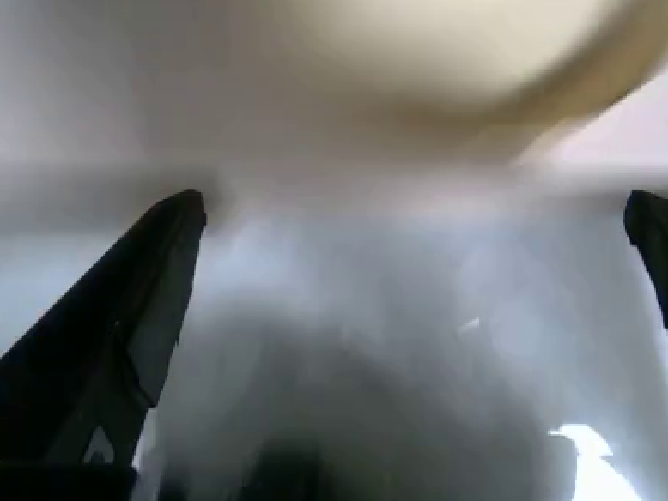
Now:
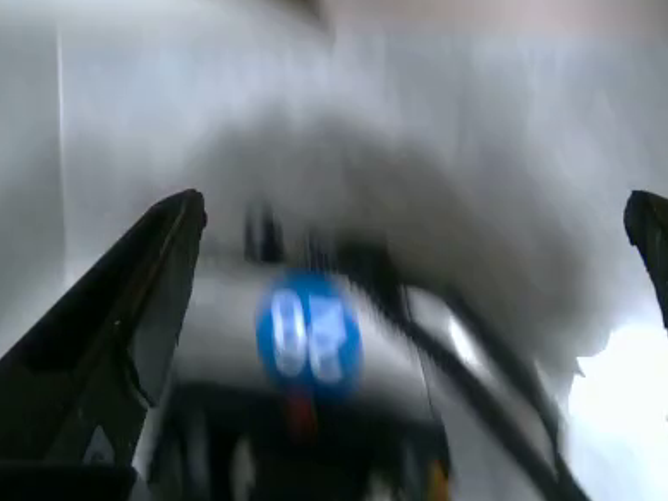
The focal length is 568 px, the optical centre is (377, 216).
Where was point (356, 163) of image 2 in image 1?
[274, 372]
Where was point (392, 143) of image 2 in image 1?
[313, 344]
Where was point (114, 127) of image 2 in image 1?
out of view
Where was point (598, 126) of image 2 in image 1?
[534, 304]
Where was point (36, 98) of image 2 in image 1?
out of view
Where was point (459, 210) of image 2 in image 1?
[398, 412]
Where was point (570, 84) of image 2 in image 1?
[498, 263]
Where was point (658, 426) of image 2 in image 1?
out of view
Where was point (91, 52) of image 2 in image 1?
out of view
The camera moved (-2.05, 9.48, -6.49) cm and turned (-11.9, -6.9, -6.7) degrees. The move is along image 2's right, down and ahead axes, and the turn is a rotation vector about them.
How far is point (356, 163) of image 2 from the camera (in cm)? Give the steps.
Same point in image 1: (274, 372)
Lens distortion: small
Corrected for the turn = (274, 372) rotated by (11.9, 6.9, 6.7) degrees = (336, 241)
Parallax in y = 241 - 163 = 78 px
Pixels from centre = 241 - 216 = 25 px
Depth = (focal length * move down - pixels from centre * move ahead) / parallax = (568 * 9.48 - 25 * (-6.49)) / 78 = (5384.64 - (-162.25)) / 78 = 5546.89 / 78 = 71.1 cm
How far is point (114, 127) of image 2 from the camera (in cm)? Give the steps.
Same point in image 1: out of view, so can't triangulate
Estimated depth ≈ 78.2 cm
